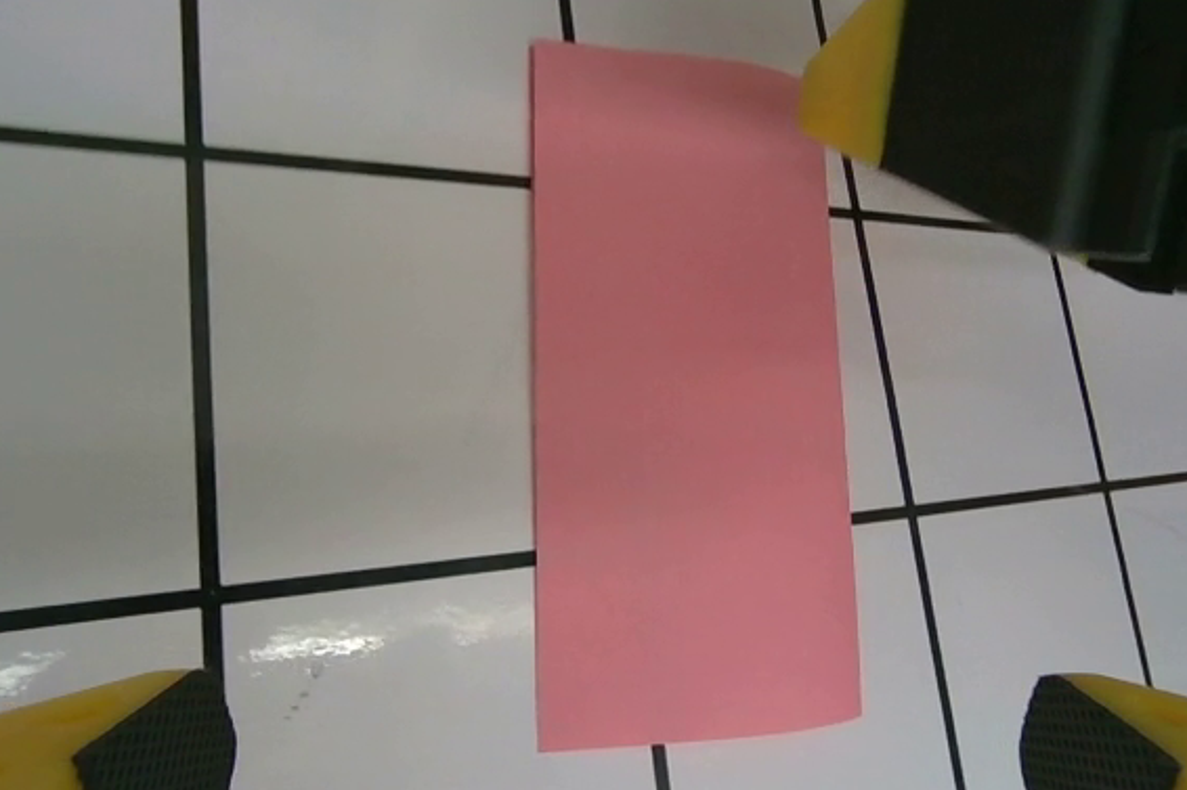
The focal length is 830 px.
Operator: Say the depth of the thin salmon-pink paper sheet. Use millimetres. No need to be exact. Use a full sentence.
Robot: Relative to the camera, the thin salmon-pink paper sheet sits at a depth of 222 mm.
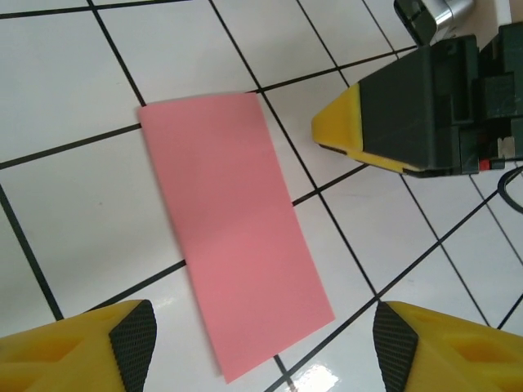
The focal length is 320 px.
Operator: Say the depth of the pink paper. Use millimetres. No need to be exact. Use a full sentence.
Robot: Relative to the camera, the pink paper sits at a depth of 227 mm.
